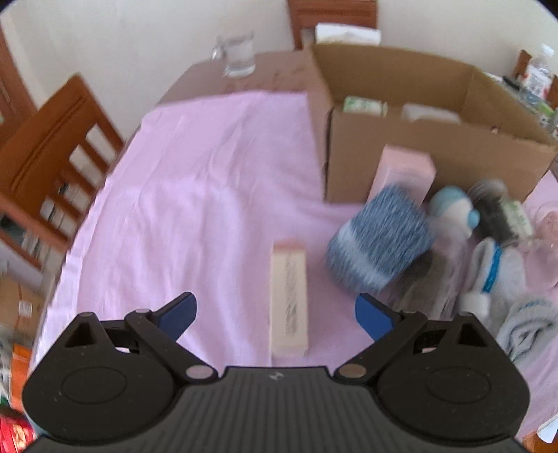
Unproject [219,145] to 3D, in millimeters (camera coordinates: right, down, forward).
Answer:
(-74, -117, 322)

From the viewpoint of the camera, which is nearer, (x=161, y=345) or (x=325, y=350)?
(x=161, y=345)

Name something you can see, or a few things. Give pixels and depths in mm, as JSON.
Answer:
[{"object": "pale pink rectangular carton", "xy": [404, 169], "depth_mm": 166}, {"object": "pink-clothed tabletop", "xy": [195, 195], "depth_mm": 275}]

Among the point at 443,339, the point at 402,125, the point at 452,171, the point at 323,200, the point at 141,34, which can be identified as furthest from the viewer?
the point at 141,34

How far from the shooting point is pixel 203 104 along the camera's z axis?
0.41 meters

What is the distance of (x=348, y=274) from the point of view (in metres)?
0.18

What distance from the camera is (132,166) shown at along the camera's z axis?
0.32 m

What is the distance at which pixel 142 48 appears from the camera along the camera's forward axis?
910 mm

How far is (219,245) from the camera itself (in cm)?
23.7

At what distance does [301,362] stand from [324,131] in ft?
0.59

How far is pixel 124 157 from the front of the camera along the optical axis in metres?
0.34

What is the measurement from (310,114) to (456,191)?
207mm

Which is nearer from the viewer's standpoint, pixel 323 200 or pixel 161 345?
pixel 161 345

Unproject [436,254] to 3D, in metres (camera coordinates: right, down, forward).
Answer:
(0.122, 0.016, 0.169)

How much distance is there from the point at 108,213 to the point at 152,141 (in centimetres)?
14.1

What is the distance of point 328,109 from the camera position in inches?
6.54

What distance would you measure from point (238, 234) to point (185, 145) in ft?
0.59

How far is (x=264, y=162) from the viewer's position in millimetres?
296
